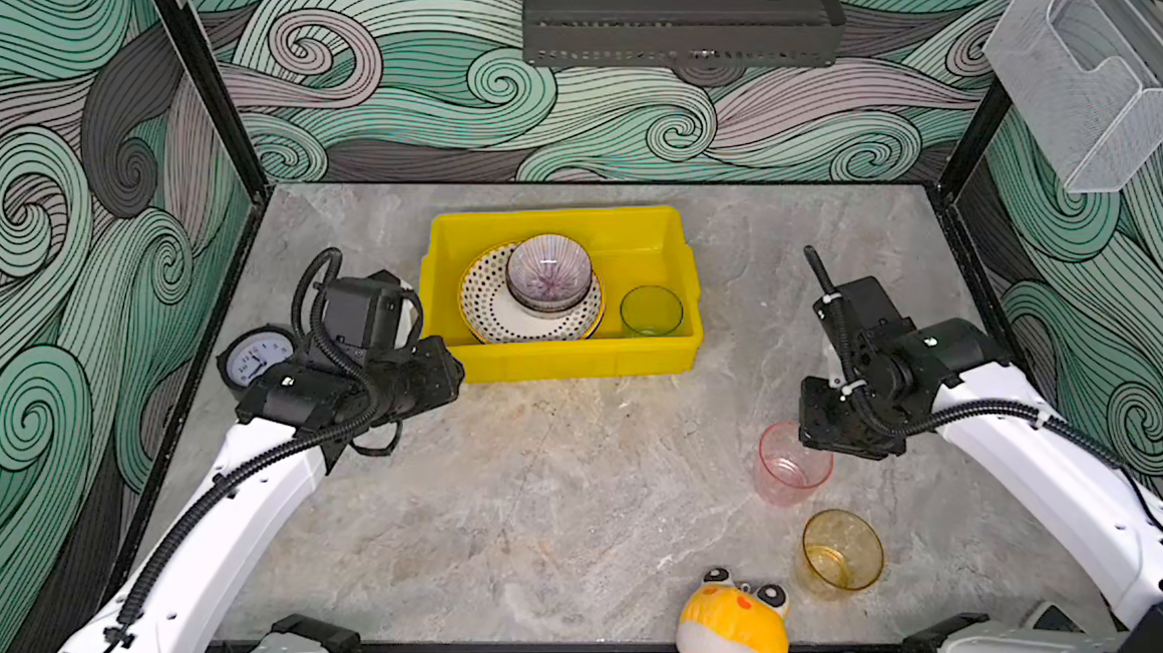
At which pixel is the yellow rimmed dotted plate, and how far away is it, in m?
(488, 309), 1.027 m
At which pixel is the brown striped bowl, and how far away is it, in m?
(545, 272), 1.025 m
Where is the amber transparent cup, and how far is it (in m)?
(842, 558), 0.835 m
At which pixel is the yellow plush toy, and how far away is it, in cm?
(733, 641), 72.1 cm
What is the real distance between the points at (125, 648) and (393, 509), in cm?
49.2
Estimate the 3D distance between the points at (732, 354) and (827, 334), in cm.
35.1
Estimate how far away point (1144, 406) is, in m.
0.87
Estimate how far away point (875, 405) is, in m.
0.59
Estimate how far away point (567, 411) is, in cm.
97.3
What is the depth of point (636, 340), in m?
0.95
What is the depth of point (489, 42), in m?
1.08
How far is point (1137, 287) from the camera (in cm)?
88.0
